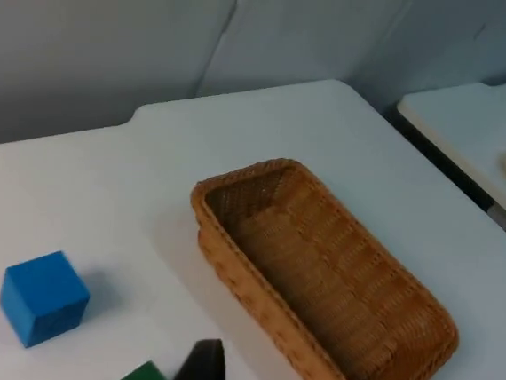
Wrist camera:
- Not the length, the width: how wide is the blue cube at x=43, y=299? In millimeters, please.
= 69
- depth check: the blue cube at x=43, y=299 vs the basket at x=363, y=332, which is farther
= basket
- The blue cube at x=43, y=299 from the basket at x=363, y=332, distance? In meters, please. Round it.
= 0.35
